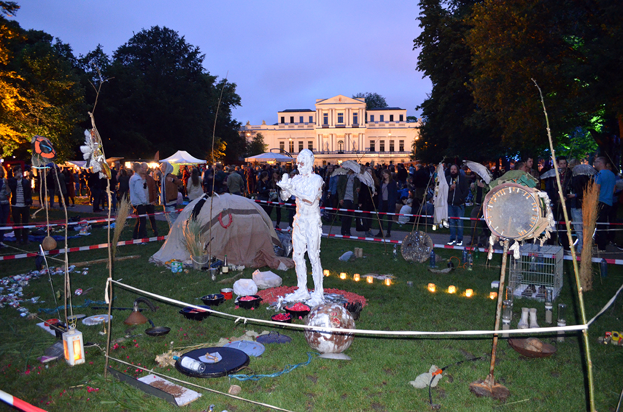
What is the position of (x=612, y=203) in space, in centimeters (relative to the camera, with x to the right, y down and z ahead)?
(695, -5, 999)

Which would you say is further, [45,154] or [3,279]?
[3,279]

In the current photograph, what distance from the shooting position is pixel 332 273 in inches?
358

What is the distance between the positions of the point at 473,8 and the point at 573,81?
6.49 metres

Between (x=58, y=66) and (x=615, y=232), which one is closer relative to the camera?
(x=615, y=232)

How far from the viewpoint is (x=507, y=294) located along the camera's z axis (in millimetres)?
6223

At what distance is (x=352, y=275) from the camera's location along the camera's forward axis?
29.2 ft

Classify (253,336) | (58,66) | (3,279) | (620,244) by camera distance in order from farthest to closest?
(58,66) → (620,244) → (3,279) → (253,336)

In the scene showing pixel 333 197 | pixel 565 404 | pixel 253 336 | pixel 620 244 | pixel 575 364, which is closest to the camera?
pixel 565 404

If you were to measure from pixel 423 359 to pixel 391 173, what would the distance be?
32.5ft

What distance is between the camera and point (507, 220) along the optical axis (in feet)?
13.6

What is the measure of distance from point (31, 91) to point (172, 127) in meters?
15.7

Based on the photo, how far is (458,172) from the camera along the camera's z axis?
1116cm

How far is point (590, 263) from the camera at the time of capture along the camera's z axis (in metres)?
7.24

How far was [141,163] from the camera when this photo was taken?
11.7 metres

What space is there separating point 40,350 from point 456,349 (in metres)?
5.03

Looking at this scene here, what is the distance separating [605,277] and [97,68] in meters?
9.04

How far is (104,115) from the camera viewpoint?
35.5m

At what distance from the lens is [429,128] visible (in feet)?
105

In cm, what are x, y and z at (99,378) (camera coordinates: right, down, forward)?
(-220, 179, 449)

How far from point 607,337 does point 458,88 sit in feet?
76.2

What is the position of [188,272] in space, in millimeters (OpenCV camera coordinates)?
(-2592, 1407, 9094)
